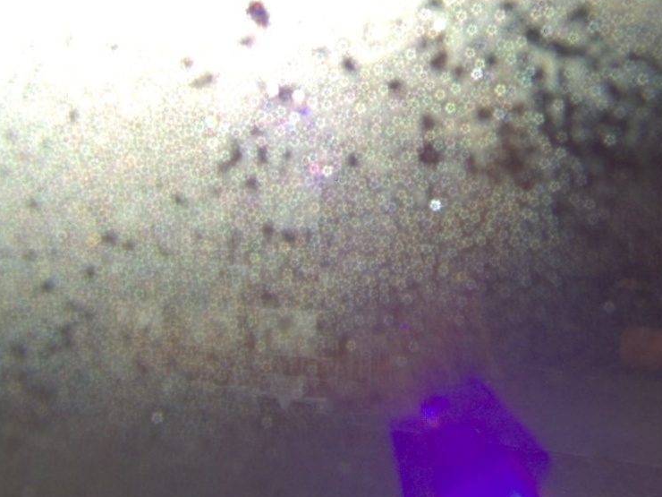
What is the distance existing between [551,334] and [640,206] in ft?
31.5

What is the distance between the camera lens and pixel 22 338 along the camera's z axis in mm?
9131

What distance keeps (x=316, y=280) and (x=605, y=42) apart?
6629mm

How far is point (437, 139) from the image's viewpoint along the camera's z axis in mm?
21673

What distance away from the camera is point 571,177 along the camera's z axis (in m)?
21.5

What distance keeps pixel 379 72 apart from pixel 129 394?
30.4 feet

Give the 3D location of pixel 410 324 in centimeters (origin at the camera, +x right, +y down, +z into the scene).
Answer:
(90, 82, 987)

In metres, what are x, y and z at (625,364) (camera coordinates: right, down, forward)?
(3.57, 1.34, 10.53)

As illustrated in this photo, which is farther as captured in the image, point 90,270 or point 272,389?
point 90,270

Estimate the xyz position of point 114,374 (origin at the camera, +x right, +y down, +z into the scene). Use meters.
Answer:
(-2.51, 1.41, 10.31)

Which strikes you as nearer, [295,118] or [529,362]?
[295,118]

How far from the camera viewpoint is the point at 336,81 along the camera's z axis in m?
17.4

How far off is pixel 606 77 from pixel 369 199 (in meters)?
5.97

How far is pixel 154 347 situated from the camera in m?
10.3

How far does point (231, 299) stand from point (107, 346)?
154 centimetres

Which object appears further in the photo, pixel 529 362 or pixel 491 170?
pixel 491 170

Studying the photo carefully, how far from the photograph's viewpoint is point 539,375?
11.2 metres

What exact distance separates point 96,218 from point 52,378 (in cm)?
194

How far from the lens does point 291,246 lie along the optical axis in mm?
10236

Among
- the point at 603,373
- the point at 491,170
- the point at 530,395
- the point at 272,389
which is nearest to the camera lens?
the point at 272,389

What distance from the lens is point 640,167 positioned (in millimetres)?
20533

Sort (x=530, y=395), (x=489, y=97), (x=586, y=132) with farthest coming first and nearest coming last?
(x=586, y=132) → (x=489, y=97) → (x=530, y=395)

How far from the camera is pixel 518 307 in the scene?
12.1 m
